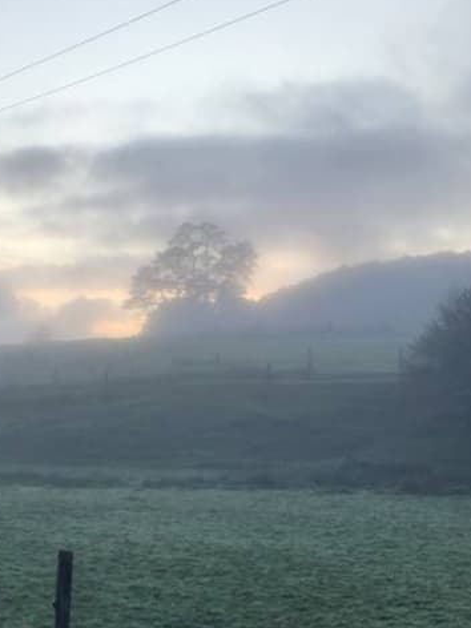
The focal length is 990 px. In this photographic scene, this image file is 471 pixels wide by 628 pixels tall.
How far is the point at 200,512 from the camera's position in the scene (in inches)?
1393

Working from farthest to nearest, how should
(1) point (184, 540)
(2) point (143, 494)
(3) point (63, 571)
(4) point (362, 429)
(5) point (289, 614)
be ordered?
(4) point (362, 429)
(2) point (143, 494)
(1) point (184, 540)
(5) point (289, 614)
(3) point (63, 571)

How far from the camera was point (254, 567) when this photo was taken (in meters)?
23.7

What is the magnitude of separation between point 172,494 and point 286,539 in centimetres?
1458

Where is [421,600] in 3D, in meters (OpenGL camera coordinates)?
(3.77, -5.86, -20.40)

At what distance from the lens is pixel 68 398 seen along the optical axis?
72.5 metres

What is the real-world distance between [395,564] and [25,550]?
31.0 ft

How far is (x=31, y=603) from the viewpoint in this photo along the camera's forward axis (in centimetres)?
1871

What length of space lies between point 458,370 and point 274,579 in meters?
38.1

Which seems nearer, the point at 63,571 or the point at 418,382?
the point at 63,571

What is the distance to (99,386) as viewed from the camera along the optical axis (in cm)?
7654

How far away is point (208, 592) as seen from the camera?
20.6m

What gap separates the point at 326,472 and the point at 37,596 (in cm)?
3155

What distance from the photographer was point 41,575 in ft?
71.5

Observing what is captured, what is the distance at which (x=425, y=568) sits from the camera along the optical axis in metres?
24.1

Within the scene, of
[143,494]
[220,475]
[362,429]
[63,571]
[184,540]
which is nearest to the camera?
[63,571]

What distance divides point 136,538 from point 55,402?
44917 mm

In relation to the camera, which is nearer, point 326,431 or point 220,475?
point 220,475

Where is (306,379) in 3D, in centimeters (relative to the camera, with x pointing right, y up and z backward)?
(524, -492, -7370)

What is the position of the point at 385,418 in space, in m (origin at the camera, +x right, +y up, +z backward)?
(9.09, -6.40, -60.97)

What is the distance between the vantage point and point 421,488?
45021 millimetres

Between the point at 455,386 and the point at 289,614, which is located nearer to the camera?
the point at 289,614

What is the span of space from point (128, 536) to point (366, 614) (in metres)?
10.8
